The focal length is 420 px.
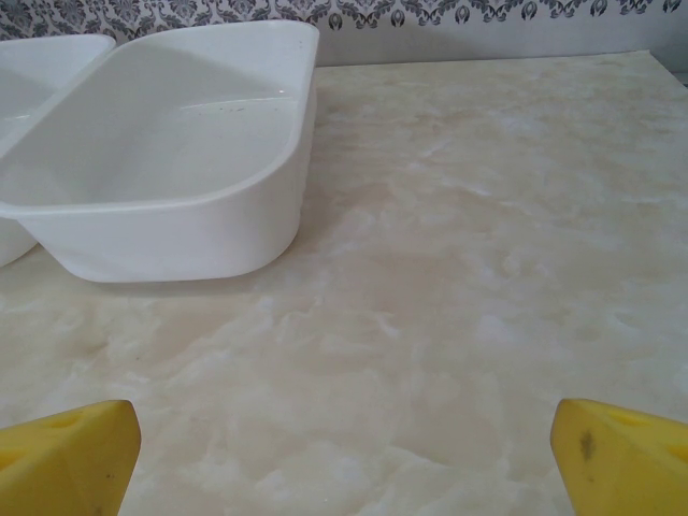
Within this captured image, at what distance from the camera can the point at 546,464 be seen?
0.155m

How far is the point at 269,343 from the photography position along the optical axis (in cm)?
20.3

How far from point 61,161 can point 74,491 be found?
23.7cm

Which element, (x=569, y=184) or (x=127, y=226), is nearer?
(x=127, y=226)

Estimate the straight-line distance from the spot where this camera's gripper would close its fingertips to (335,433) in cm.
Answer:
8.4

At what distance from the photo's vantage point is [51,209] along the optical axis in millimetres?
179

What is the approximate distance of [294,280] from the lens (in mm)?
230

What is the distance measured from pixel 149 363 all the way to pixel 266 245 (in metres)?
0.079

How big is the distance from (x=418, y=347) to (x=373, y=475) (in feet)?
0.196

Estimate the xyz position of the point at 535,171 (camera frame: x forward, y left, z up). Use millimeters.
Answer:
(280, -128, 61)

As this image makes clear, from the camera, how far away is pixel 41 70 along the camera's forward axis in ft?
1.245

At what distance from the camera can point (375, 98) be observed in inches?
14.72

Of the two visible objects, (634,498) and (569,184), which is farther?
(569,184)

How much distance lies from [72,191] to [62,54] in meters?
0.202

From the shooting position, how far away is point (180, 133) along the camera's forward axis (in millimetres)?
349

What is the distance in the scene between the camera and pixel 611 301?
203 mm

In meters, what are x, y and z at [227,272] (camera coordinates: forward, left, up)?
(0.218, 0.060, -0.005)

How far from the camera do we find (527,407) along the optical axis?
171 mm

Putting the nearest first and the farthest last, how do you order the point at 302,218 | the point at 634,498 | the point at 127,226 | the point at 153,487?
the point at 634,498 → the point at 153,487 → the point at 127,226 → the point at 302,218

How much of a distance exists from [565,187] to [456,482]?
0.197 metres

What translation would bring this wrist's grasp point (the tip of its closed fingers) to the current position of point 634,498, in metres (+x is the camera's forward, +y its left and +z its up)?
(-0.023, -0.048, -0.004)

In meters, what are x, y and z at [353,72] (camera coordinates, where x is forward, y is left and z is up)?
(0.417, -0.009, 0.188)

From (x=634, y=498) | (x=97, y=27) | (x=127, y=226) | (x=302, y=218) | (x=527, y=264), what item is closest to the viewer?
(x=634, y=498)

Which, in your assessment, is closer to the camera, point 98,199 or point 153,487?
point 153,487

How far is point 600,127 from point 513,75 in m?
0.106

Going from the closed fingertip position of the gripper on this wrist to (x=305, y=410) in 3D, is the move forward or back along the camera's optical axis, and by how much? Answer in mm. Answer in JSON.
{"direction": "forward", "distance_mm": 85}

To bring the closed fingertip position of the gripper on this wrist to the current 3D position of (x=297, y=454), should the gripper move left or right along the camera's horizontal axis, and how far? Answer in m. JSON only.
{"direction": "left", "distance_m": 0.019}
